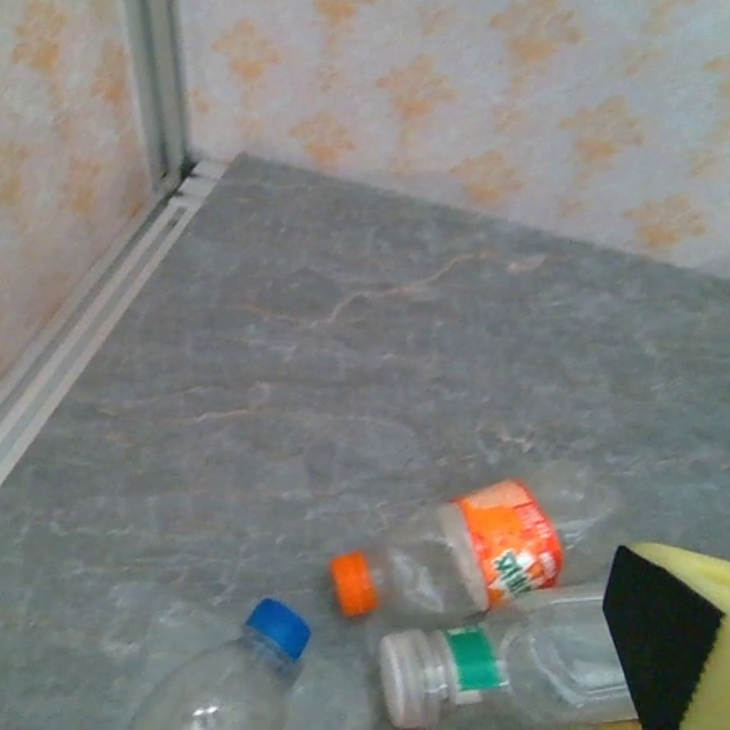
Does nudging the orange-labelled bottle at (505, 543) on its left side, as the camera sees it, move it closer or farther, relative to the rail at (44, 412)?
A. farther
B. closer

A

Which way should the camera pan to bring the blue-capped bottle at (240, 678) to the middle of the frame: left or right?
A. right
B. left

B

Compared with the rail at (44, 412), does the white-capped bottle at (502, 675) need the focus ring turned more toward infinity?
A. no
B. yes

A

Is pulling the blue-capped bottle at (240, 678) to the right in the photo a way to move it away from the rail at (44, 412)?
A. yes
B. no

A

Would a line sliding down from the top of the photo reach the rail at (44, 412) before the white-capped bottle at (502, 675)?
A. no
B. yes

B

Using a heat-style depth colormap where near is light and far is dark, would the white-capped bottle at (502, 675) or the rail at (44, 412) be the darker patch? Pick the white-capped bottle at (502, 675) or the rail at (44, 412).
A. the white-capped bottle
B. the rail

B

